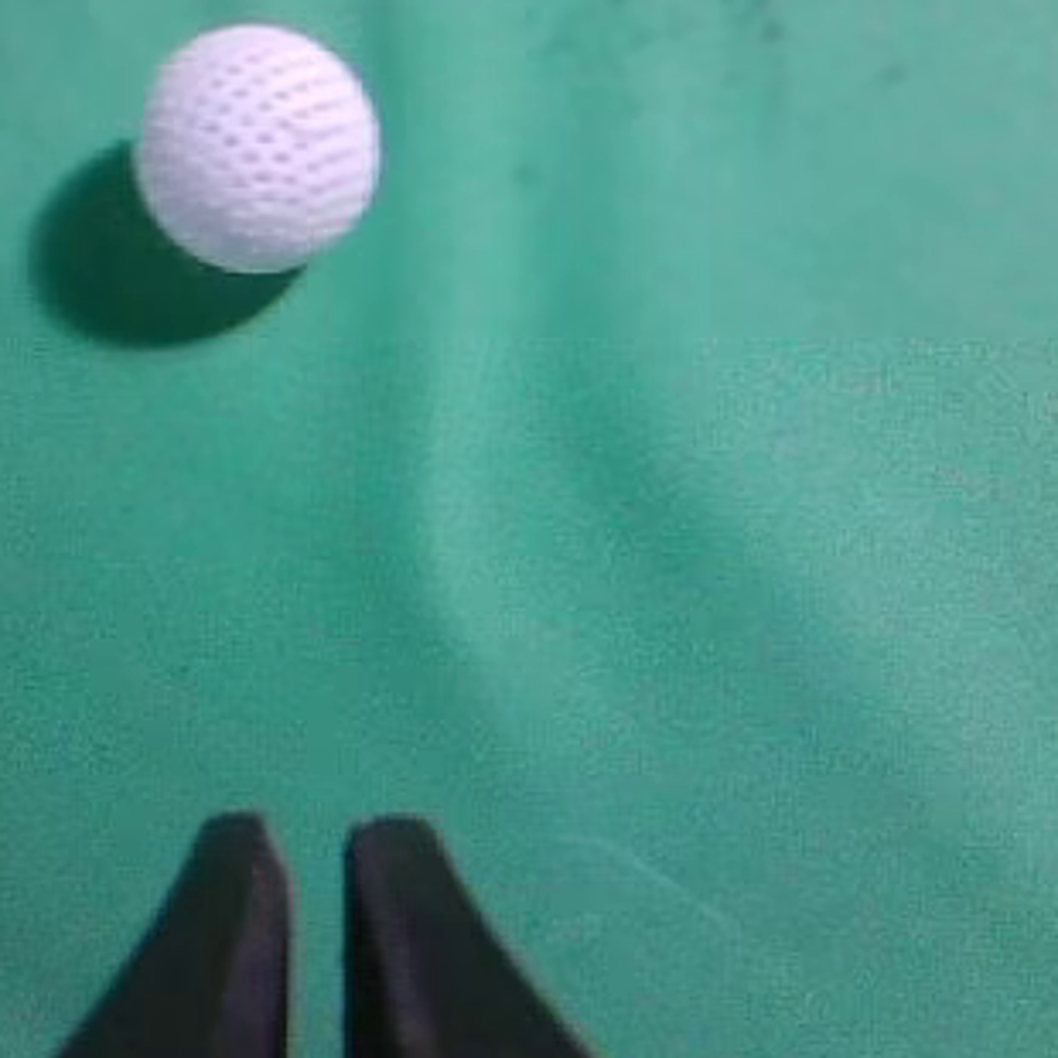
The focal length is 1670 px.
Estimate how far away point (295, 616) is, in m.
0.270
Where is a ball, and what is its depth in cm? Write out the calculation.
Location: (257, 158)
Edge pixels: (255, 25), (255, 271)
Size in pixels = 271 − 25 = 246 px
Real size ≈ 3.7 cm
Distance from the camera = focal length × real size ÷ size in pixels = 1670 × 3.7 ÷ 246 = 25.1 cm
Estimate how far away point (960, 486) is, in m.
0.272
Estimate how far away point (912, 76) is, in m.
0.291
